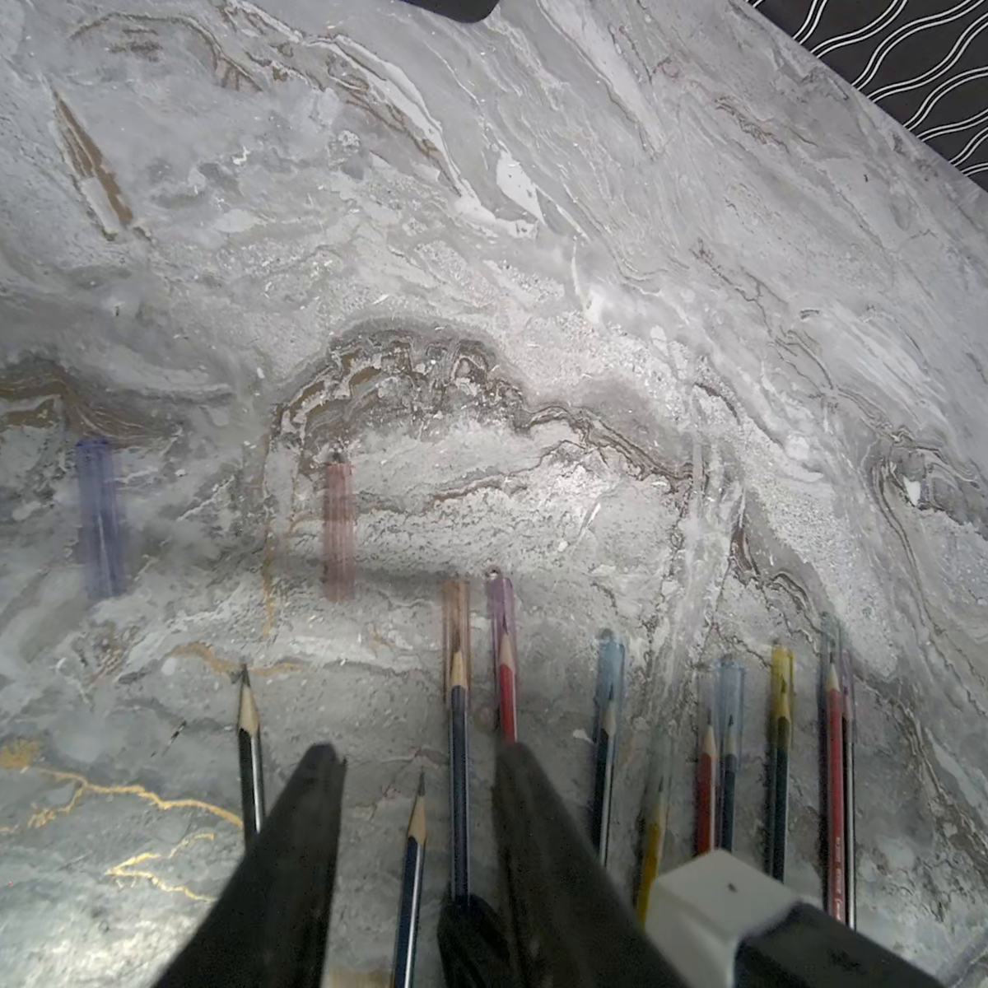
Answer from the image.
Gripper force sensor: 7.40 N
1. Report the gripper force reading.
7.40 N
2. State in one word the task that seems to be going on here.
Capping
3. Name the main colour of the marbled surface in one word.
Grey
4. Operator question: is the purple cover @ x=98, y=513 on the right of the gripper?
No.
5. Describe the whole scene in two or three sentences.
Several sharpened pencils lie on a grey marbled surface with gold and brown veins, many of them with translucent coloured covers over their tips. Two more covers lie loose on the left, while some pencils have no cover. Dark gripper fingers reach in from the bottom edge, and a black surface with wavy white lines shows in the top right corner.
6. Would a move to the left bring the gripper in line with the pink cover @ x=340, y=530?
Yes.
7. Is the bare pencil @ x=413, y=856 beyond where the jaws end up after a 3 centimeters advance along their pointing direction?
Yes.
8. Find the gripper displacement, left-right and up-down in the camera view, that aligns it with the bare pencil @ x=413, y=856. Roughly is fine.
0 centimeters to the left / 12 centimeters down.
